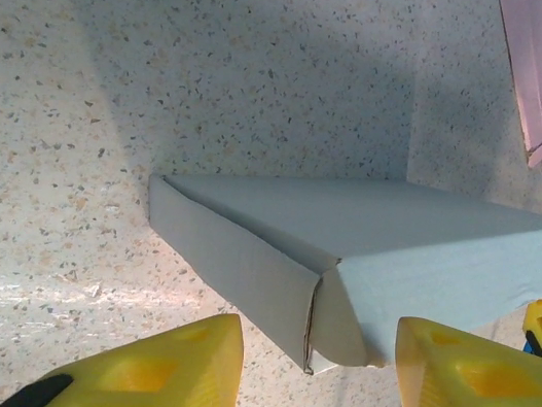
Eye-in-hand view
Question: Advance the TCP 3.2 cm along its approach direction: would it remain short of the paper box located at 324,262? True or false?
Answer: false

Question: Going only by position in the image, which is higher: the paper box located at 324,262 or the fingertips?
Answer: the paper box located at 324,262

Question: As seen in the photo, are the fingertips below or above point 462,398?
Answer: above

